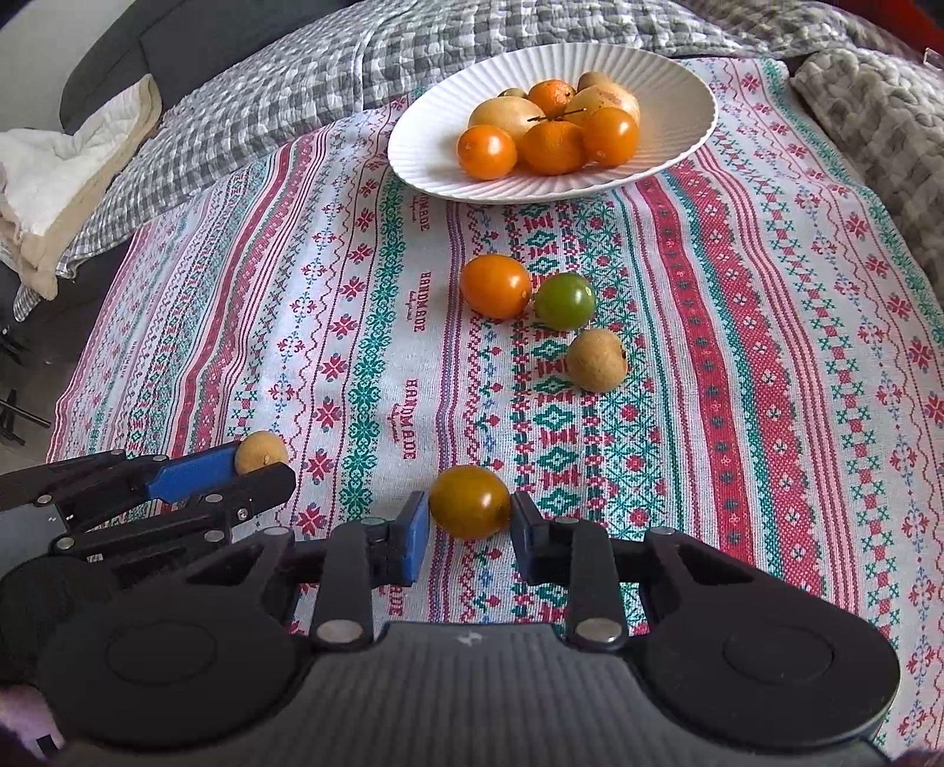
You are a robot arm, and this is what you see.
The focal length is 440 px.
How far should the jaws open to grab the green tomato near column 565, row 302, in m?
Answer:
I'd estimate 0.027 m.
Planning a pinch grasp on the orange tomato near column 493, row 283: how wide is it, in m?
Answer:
Best guess: 0.034 m.
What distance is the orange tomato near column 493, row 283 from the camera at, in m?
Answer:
The orange tomato near column 493, row 283 sits about 0.196 m away.
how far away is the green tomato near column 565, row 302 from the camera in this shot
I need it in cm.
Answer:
Approximately 18.3 cm.
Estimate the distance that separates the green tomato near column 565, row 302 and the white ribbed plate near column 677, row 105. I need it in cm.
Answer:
approx 16.7 cm
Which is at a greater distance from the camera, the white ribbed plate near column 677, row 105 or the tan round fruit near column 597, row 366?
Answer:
The white ribbed plate is more distant.
